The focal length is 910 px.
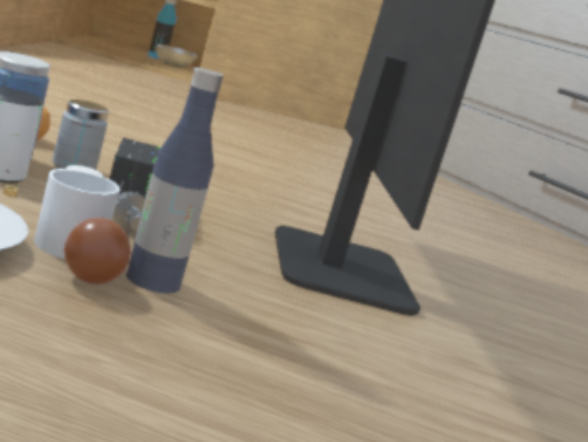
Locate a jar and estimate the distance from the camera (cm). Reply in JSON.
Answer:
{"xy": [80, 134], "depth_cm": 123.7}

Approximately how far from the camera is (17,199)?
3.558 ft

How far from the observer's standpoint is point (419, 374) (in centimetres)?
94.6

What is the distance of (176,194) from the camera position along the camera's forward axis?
91.1cm

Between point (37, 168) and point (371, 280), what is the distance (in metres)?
0.478

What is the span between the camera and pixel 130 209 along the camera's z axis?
1.074 meters

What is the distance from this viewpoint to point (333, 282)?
111.2 cm

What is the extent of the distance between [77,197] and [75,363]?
0.783 feet

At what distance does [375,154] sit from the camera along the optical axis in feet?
3.711

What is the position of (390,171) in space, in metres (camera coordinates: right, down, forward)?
(0.107, -0.057, 1.054)

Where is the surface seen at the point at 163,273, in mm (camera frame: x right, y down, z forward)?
(-134, 55, 935)

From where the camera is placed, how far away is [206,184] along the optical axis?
0.926 m

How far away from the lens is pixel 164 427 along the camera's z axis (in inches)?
27.27

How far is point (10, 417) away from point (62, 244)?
0.330m
